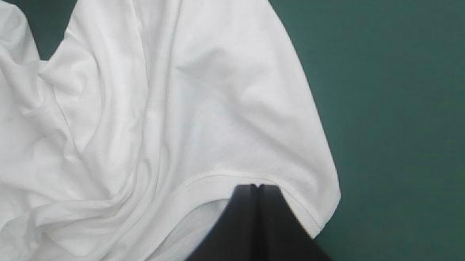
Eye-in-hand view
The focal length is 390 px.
Q: Depth estimate for the T-shirt @ <159, 96>, please. (Unit: centimetres)
A: 33.8 cm
Q: Should the end effector go left or right so it's aligned with the T-shirt @ <159, 96>?
A: Left
